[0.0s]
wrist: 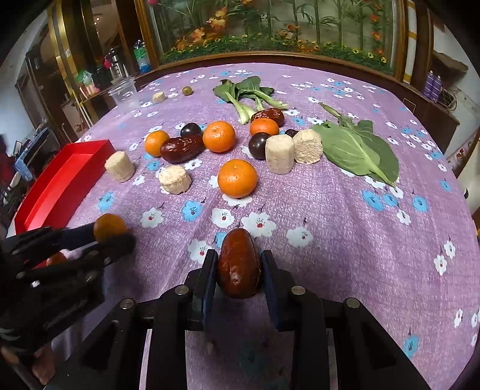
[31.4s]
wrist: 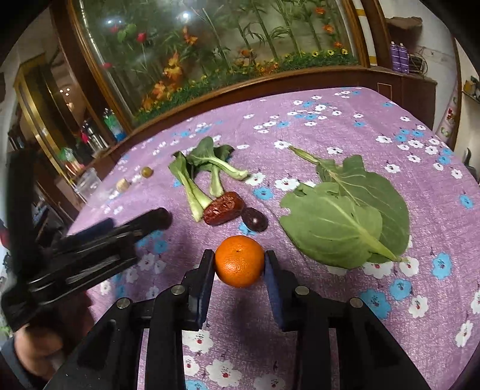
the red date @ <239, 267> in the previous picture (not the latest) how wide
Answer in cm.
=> Roughly 2.6 centimetres
